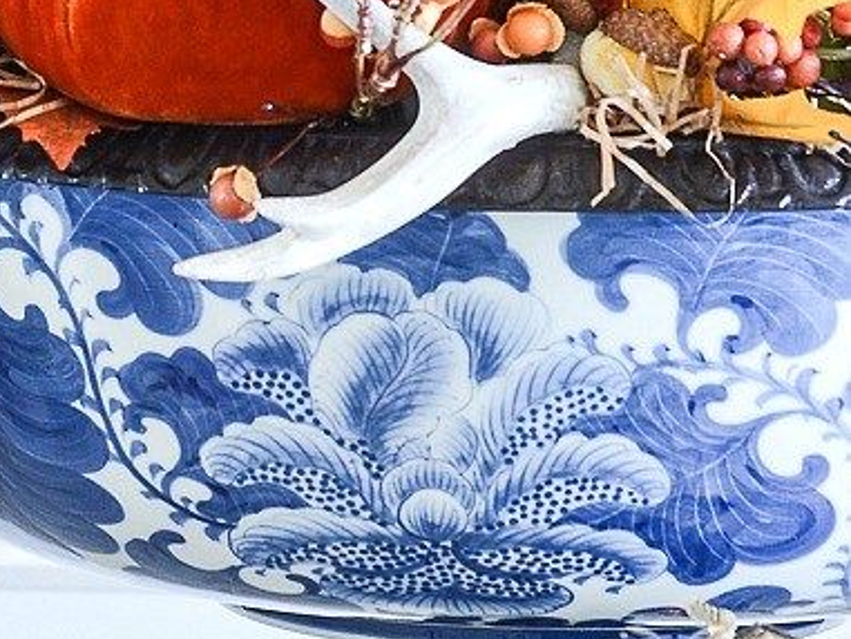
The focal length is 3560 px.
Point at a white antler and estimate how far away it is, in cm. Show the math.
Location: (418, 159)
Opposite edges: (195, 280), (566, 65)
Apparent size = sqrt((566 - 195)^2 + (280 - 65)^2) = 429 px
True size: about 10.5 cm
Distance from the camera = focal length * true size / apparent size = 3560 * 10.5 / 429 = 87.1 cm
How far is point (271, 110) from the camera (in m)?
0.901
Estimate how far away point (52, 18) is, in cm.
91.2
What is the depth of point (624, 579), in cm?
95.0
